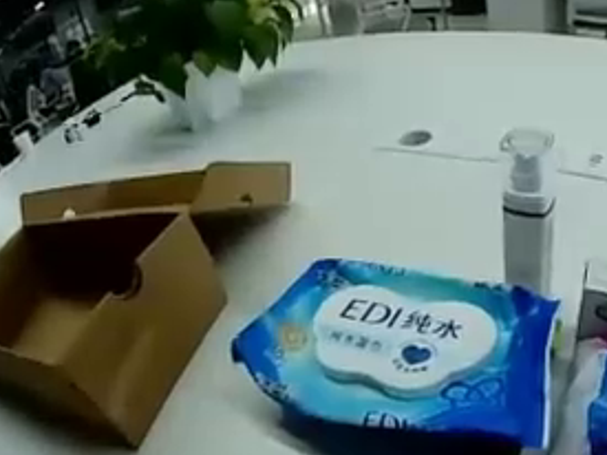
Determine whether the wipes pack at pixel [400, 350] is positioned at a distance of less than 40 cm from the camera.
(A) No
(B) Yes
B

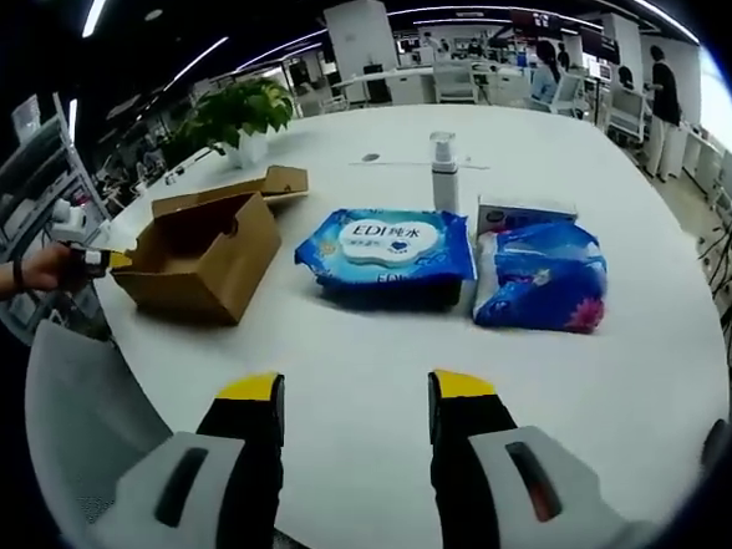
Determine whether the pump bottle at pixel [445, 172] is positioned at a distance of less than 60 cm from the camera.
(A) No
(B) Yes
B

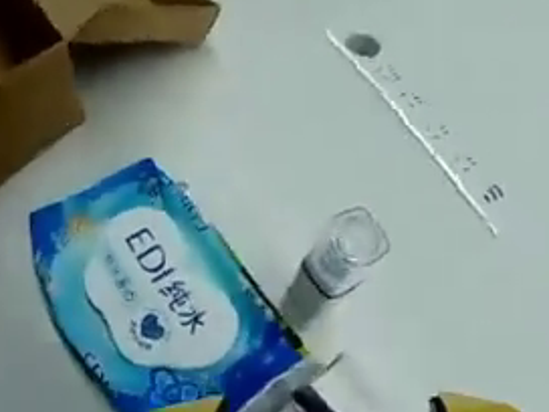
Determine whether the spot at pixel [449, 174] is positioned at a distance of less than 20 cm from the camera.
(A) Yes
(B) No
B

